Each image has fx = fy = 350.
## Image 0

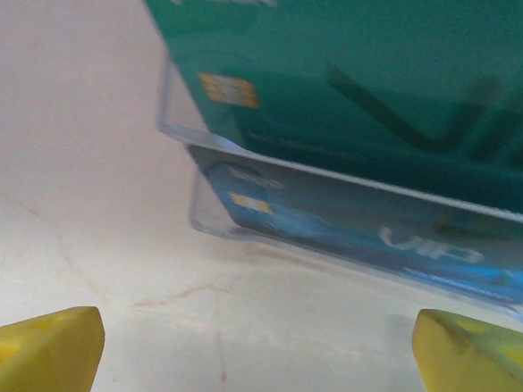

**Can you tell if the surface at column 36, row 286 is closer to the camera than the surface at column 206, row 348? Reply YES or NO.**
NO

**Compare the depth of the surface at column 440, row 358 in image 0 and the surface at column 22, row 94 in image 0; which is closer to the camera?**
the surface at column 440, row 358 in image 0

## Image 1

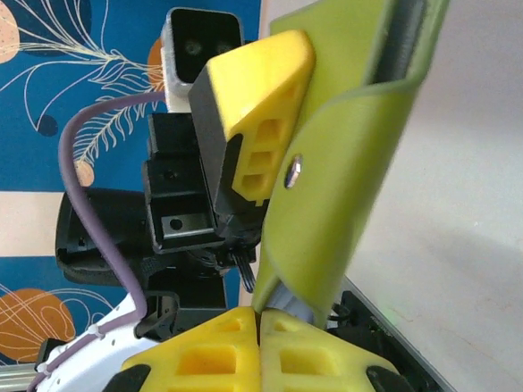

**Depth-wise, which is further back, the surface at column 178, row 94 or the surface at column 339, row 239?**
the surface at column 178, row 94

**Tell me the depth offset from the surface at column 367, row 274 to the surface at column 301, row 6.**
5.2 inches

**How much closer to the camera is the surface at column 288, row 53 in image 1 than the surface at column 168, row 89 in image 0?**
0.9 inches

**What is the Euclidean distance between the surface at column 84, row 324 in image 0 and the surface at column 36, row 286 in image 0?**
3.5 inches

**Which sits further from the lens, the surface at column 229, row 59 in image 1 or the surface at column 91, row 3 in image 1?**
the surface at column 91, row 3 in image 1

